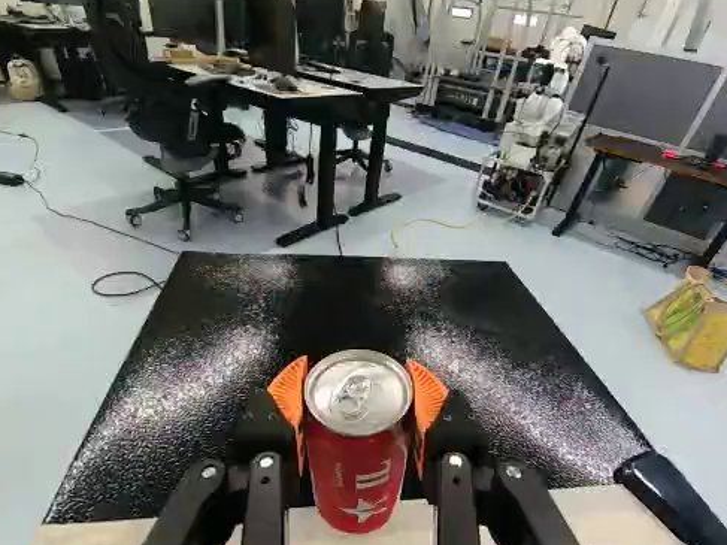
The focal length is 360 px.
For this image, determine the depth of pixel (93, 296). Give it in cm. Around 152.6 cm
Work out how far the red can located at (338, 500) is from the camera's viewpoint. Give it in cm. Around 17.8 cm
Does pixel (127, 436) sit beyond the 10 cm mark from the camera? Yes
Pixel (478, 196) and the red can located at (338, 500): distance? Give it in cm. Around 304.4 cm
How far does pixel (288, 411) lie from the point of view of this shot? Give it in cm. Around 14.4 cm
How far is pixel (512, 284) from where the picture was taken? Give it in cm. Around 50.9 cm
Depth reading at pixel (127, 24)? Give it in cm. Around 155.4 cm
